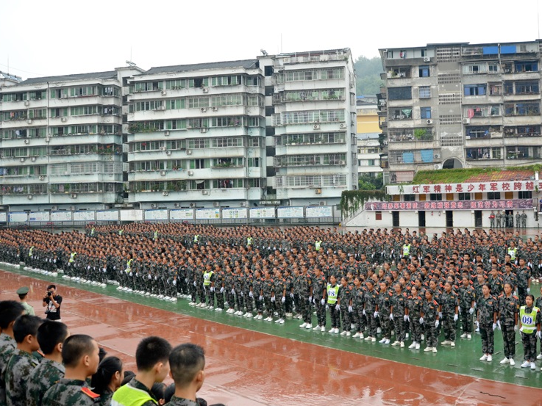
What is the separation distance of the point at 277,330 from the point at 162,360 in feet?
32.4

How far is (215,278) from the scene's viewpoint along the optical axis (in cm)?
1614

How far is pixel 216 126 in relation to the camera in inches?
1906

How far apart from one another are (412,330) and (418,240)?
10.0 m

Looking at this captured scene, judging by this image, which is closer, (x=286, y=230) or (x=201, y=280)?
(x=201, y=280)

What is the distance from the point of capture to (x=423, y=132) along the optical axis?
1662 inches

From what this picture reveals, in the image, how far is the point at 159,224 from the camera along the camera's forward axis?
112 feet

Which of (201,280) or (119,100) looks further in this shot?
(119,100)

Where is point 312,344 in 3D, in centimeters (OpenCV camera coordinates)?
(93, 319, 1168)

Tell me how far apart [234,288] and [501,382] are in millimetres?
8391

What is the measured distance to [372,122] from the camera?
7244 centimetres

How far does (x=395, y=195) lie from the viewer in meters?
37.9

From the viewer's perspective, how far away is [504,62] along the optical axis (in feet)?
134

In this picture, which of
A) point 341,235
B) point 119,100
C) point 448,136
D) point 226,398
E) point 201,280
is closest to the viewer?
point 226,398

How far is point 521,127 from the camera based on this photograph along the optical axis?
4114 cm

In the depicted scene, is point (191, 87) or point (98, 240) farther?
point (191, 87)

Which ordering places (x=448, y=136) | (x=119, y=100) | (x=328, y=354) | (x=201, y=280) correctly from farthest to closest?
(x=119, y=100), (x=448, y=136), (x=201, y=280), (x=328, y=354)

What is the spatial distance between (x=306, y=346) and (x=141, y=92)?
141 ft

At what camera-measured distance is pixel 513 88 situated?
41137 mm

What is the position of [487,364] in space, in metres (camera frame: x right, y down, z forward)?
(4.16, 3.11, 9.74)

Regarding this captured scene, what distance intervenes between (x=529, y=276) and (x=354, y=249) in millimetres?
8199

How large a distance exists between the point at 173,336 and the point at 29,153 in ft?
160

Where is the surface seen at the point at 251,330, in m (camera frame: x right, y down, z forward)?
(-0.49, 3.24, 13.25)
